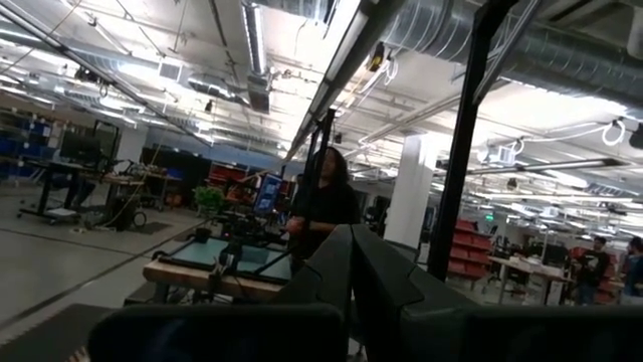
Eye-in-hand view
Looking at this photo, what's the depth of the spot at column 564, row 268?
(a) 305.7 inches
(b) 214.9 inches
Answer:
(b) 214.9 inches
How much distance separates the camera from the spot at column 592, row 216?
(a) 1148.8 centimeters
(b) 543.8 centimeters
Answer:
(b) 543.8 centimeters
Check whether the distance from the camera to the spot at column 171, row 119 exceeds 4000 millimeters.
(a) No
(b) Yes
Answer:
(b) Yes
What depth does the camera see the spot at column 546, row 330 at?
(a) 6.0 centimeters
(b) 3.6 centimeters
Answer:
(b) 3.6 centimeters
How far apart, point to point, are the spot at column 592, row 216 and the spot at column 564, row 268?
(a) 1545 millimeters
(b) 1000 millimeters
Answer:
(b) 1000 millimeters
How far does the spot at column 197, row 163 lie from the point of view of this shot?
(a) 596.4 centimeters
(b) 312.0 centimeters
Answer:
(a) 596.4 centimeters
